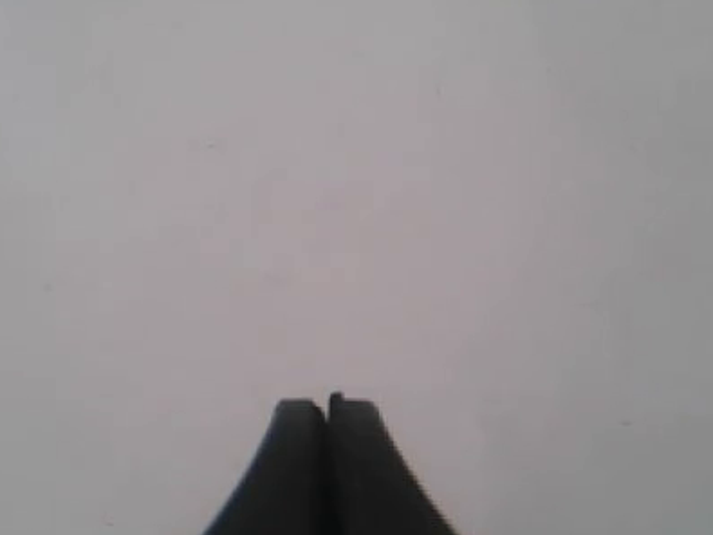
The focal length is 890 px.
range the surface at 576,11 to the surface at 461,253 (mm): 136
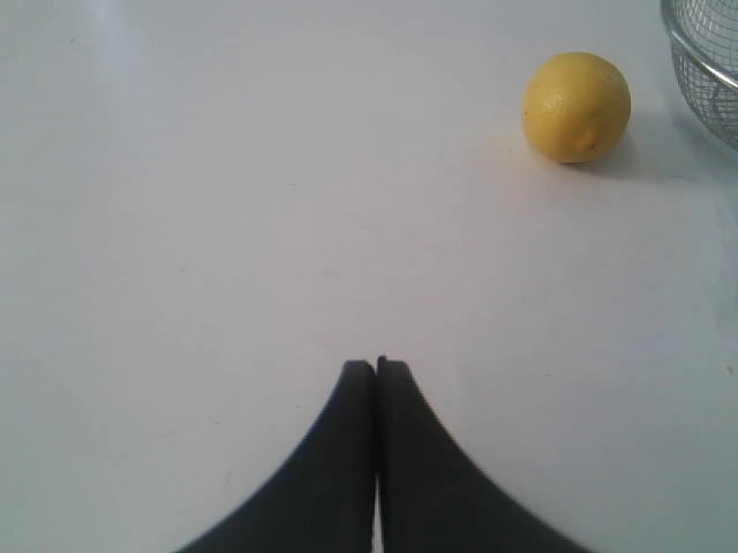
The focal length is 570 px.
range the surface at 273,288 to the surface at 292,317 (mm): 19
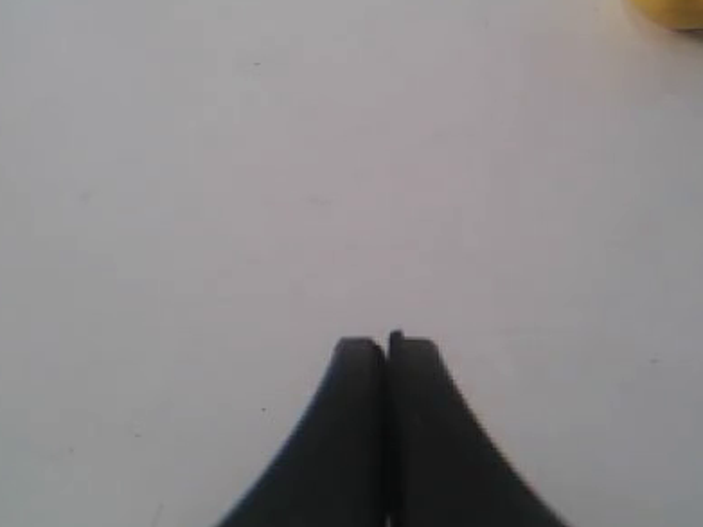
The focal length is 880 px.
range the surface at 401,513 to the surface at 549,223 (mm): 192
